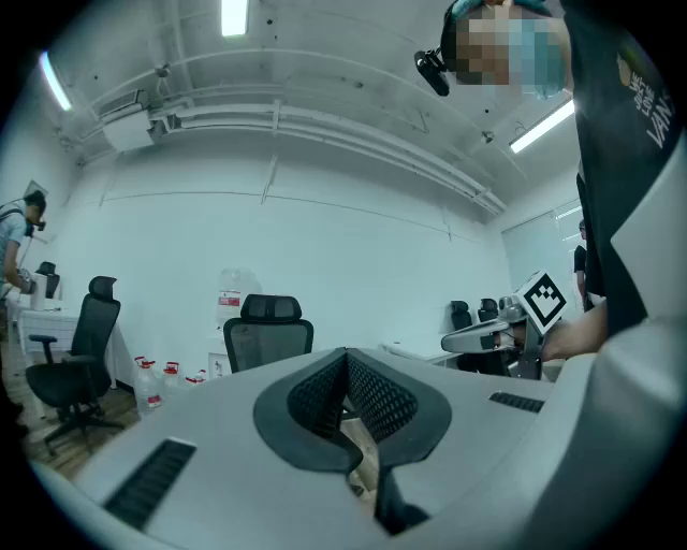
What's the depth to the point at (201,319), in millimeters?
Somewhere near 1093 millimeters.

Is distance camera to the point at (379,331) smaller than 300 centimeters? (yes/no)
Yes

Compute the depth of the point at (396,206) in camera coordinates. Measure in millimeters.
About 2020 millimeters from the camera.

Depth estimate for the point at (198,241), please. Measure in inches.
That's 48.2 inches.

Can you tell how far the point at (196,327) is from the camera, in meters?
About 1.064 meters.

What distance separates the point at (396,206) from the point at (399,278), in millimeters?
Around 985 millimeters, point to point.

